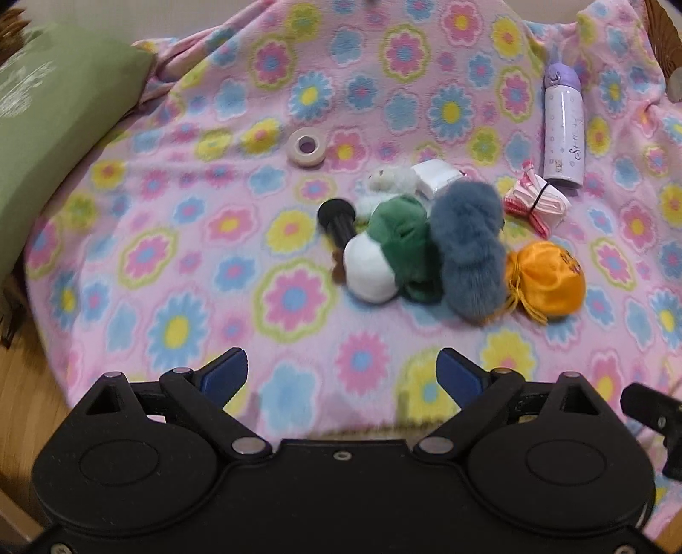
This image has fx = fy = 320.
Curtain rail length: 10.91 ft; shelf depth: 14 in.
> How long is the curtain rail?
The curtain rail is 10.91 ft long.
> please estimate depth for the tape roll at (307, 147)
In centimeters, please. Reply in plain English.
Estimated at 38.8 cm.
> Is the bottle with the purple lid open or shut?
Shut
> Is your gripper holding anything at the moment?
No, nothing is held between the gripper's fingers.
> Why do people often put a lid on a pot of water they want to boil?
A lid keeps the heat in, so the water boils sooner.
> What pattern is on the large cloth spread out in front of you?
Colourful flowers
